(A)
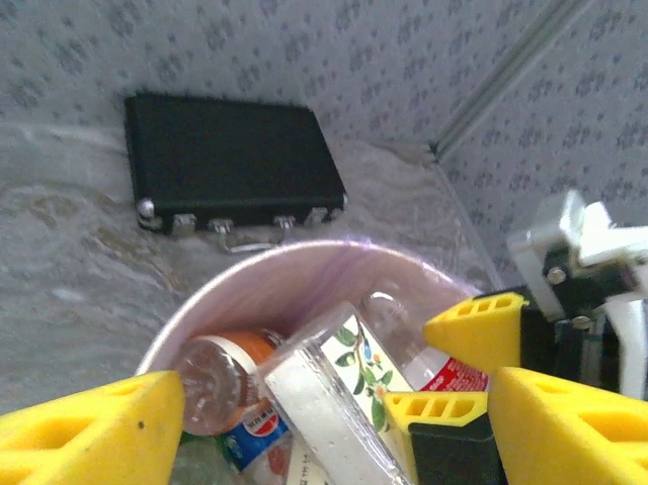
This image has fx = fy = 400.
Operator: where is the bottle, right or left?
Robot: Left
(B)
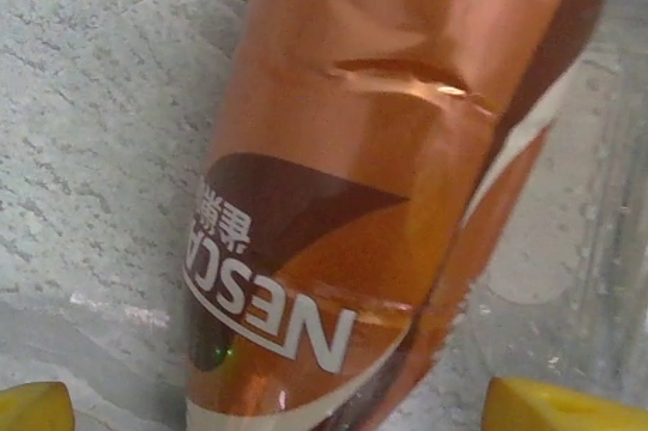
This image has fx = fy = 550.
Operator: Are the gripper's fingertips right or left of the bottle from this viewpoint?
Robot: Left
